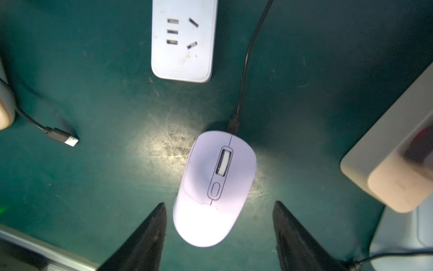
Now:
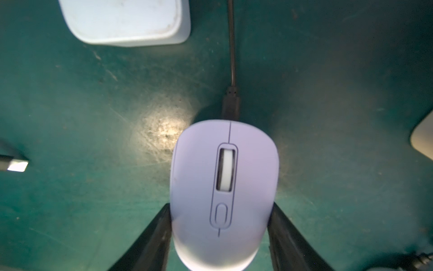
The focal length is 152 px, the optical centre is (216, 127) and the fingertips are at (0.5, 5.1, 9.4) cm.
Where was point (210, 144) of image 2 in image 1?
[217, 145]
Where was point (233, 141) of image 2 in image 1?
[231, 147]
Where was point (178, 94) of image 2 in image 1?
[196, 112]
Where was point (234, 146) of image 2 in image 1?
[231, 150]
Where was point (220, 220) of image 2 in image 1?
[213, 193]
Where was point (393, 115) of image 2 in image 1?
[328, 148]
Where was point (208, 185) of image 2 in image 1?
[211, 169]
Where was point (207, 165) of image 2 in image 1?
[212, 157]
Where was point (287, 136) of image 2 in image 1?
[262, 151]
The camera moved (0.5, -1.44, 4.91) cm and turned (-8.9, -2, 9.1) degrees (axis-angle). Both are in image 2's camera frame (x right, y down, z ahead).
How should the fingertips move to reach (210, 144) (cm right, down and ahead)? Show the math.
In image 1: (217, 145)
Lens distortion: small
Without the rotation = (217, 145) rotated by (8.9, 2, -9.1) degrees = (223, 121)
Disparity in y = 121 - 144 = -23 px
Pixels from centre = 121 - 127 = -6 px
Depth = (focal length * move down - pixels from centre * move ahead) / disparity = (152 * (-1.44) - (-6) * 4.91) / (-23) = (-218.88 - (-29.46)) / (-23) = -189.42 / (-23) = 8.2 cm
Right of the camera = (x - centre x) * depth / focal length = (210 - 216) * 8.2 / 152 = -0.3 cm
Down from the camera = (y - centre y) * depth / focal length = (144 - 127) * 8.2 / 152 = 0.9 cm
Offset = (right, down, depth) - fingertips = (-0.3, 0.9, 8.2) - (0.5, 5.1, 9.4) = (-0.8, -4.2, -1.2) cm
If I closed now, would that point be between the fingertips? no
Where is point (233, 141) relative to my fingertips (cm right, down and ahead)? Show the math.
In image 1: (231, 147)
Lens distortion: small
Without the rotation = (231, 147) rotated by (8.9, 2, -9.1) degrees = (237, 120)
Disparity in y = 120 - 141 = -21 px
Pixels from centre = 120 - 127 = -7 px
Depth = (focal length * move down - pixels from centre * move ahead) / disparity = (152 * (-1.44) - (-7) * 4.91) / (-21) = (-218.88 - (-34.37)) / (-21) = -184.51 / (-21) = 8.8 cm
Right of the camera = (x - centre x) * depth / focal length = (233 - 216) * 8.8 / 152 = 1.0 cm
Down from the camera = (y - centre y) * depth / focal length = (141 - 127) * 8.8 / 152 = 0.8 cm
Offset = (right, down, depth) - fingertips = (1.0, 0.8, 8.8) - (0.5, 5.1, 9.4) = (0.5, -4.3, -0.6) cm
If I closed now, would that point be between the fingertips? no
